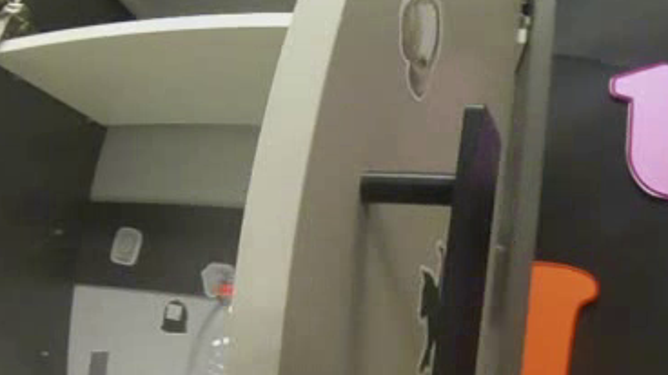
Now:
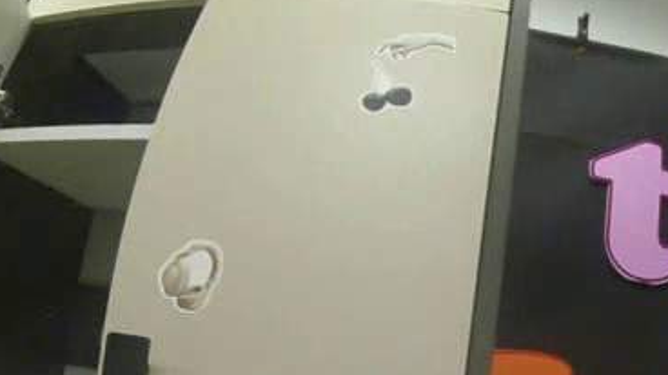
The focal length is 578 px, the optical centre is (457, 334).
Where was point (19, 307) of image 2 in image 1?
[24, 219]
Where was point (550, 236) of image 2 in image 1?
[572, 149]
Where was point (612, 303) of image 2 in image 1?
[635, 218]
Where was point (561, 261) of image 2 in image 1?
[584, 175]
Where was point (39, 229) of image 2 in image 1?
[50, 143]
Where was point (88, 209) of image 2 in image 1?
[100, 125]
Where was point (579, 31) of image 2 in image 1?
out of view
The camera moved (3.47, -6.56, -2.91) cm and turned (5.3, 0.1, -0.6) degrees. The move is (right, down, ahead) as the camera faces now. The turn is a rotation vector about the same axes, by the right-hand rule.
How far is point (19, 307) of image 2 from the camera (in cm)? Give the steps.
Same point in image 1: (24, 219)
Lens distortion: too large to triangulate
Depth by eye ~ 52.6 cm
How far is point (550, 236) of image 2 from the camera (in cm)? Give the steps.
Same point in image 1: (572, 149)
Lens distortion: too large to triangulate
Depth by eye ~ 94.9 cm
